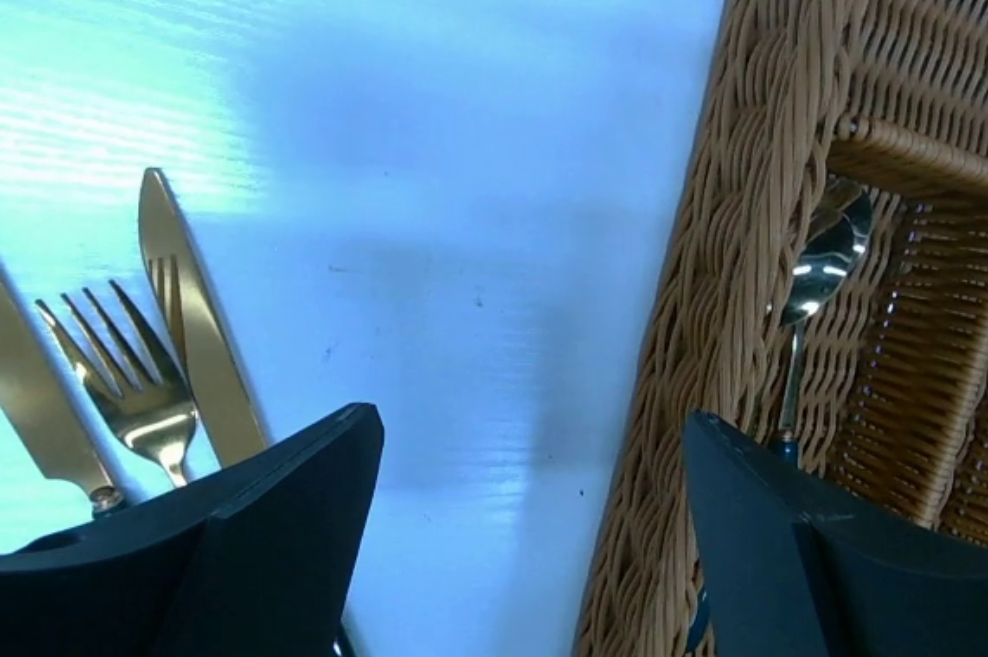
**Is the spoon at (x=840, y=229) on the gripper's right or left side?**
right

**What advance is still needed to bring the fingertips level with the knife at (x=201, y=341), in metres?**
0.043 metres

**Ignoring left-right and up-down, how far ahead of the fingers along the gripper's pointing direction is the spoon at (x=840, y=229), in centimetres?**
9.5 centimetres

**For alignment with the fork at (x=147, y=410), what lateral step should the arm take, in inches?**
4.4 inches left

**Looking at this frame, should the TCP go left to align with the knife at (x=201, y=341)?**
yes

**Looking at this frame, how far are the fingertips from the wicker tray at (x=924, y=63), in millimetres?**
219 millimetres

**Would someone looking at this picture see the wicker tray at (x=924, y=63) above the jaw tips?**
yes

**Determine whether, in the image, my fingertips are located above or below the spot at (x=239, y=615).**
above

